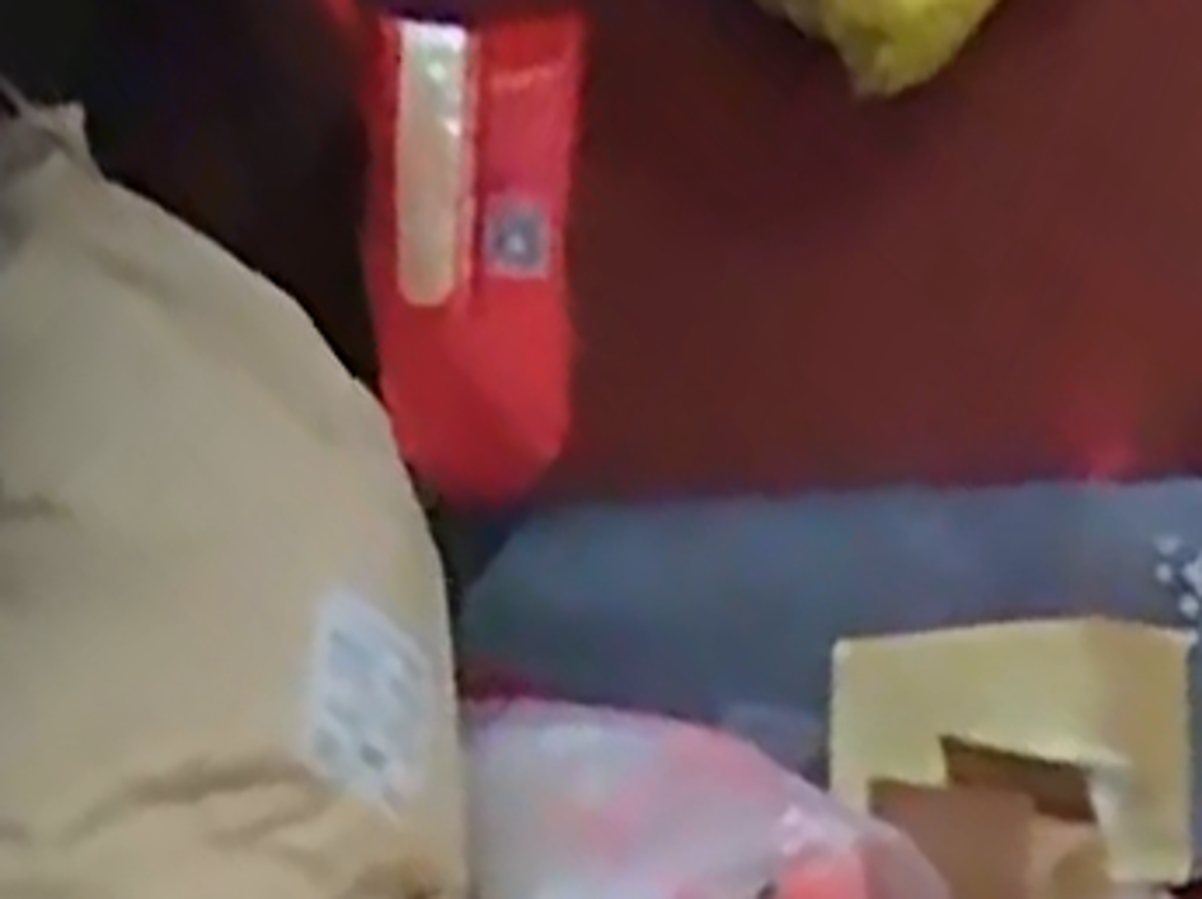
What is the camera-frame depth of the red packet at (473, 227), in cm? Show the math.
Opposite edges: (476, 25), (461, 500)
Actual size across the view ≈ 33.2 cm
Apparent size = √((476 − 461)² + (500 − 25)²) = 475 px
Focal length ≈ 2370 px
Depth = focal length × actual size / apparent size = 2370 × 33.2 / 475 = 165.7 cm
